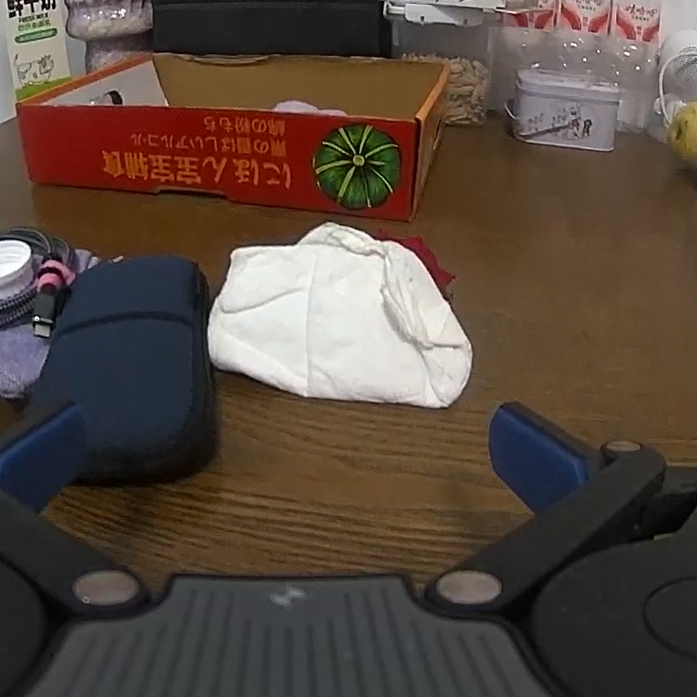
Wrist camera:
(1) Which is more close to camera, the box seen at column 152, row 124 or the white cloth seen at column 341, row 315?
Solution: The white cloth
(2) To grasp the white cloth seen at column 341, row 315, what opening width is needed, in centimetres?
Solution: Roughly 10.8 centimetres
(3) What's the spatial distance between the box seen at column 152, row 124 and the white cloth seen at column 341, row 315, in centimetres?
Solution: Roughly 23.9 centimetres
